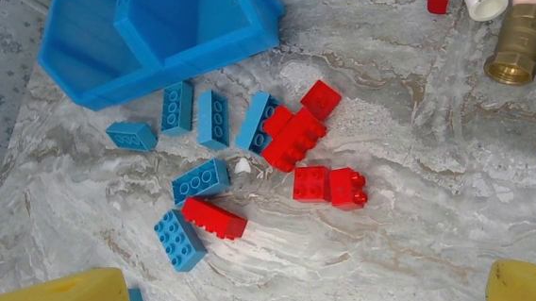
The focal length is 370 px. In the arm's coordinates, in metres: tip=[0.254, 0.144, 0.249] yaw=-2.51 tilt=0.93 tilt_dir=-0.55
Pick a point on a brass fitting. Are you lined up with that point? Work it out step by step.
Brass fitting: at (527, 25)
Spot straight below the gripper: (444, 288)
Offset right in the picture ≈ 0.098 m
Offset up in the picture ≈ 0.188 m
Picture right, in the arm's axes = (cos(yaw), sin(yaw)) = (cos(-2.51), sin(-2.51)) = (-0.807, -0.590)
Picture up, in the arm's axes = (-sin(yaw), cos(yaw)) = (0.590, -0.807)
Move = offset right × picture right + offset up × picture up = 0.098 × (-0.807, -0.590) + 0.188 × (0.590, -0.807) = (0.032, -0.210) m
Goal = tip + move = (0.254, 0.144) + (0.032, -0.210) = (0.286, -0.066) m
Length of the move = √(0.032² + (-0.210)²) = 0.212 m
Lined up (within 0.02 m)? 0.212 ≥ 0.02, so no
